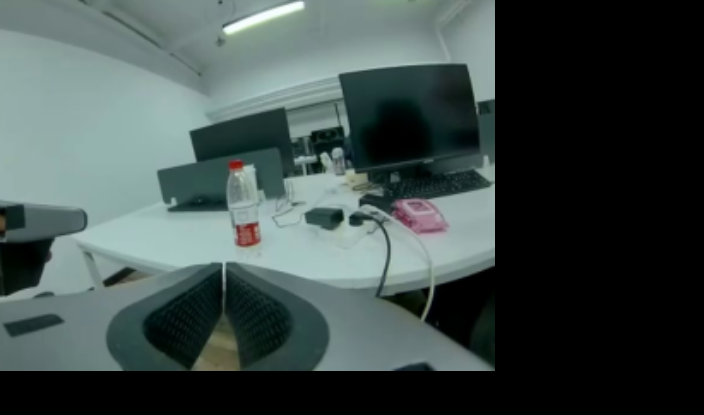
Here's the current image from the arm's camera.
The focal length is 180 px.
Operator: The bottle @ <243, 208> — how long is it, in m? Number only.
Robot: 0.196
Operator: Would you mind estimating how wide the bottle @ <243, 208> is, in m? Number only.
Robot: 0.068
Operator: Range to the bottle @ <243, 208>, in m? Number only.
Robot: 0.377
